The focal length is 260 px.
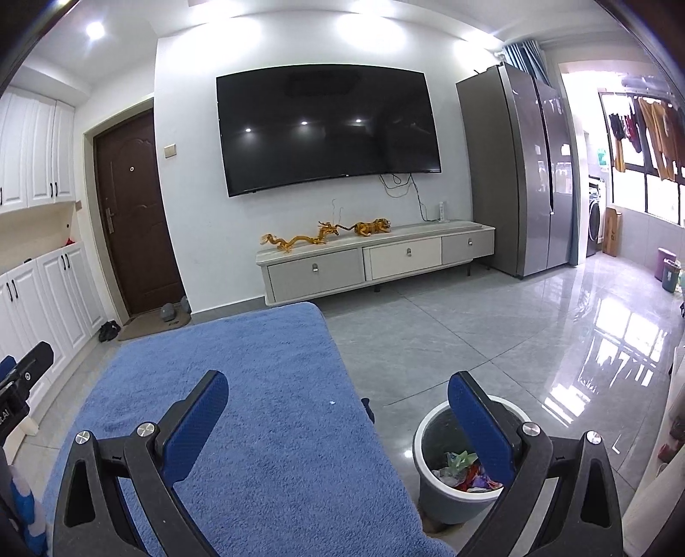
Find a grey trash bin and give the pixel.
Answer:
(432, 471)

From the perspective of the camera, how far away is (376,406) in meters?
0.915

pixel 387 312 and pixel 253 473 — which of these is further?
pixel 387 312

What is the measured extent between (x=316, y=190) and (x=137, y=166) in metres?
1.753

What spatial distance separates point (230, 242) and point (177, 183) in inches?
22.75

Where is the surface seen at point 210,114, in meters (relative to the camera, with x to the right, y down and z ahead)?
(-0.846, -1.210, 1.268)

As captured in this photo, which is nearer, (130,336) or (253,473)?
(253,473)

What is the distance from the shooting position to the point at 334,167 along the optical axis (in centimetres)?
159.3

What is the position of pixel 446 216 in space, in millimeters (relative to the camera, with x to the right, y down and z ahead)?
(913, -695, 2025)

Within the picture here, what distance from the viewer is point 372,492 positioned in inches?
8.43

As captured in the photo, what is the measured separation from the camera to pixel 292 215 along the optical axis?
1.688 m

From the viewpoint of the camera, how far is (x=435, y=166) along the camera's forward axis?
1.768m

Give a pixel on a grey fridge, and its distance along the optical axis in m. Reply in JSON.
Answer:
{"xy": [519, 172], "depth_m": 1.432}

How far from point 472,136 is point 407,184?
819 mm

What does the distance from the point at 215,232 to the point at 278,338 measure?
1365 millimetres

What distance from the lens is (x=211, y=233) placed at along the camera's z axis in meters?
1.576

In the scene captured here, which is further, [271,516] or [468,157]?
[468,157]

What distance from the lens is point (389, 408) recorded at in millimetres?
895

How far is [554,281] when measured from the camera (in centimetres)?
163.0
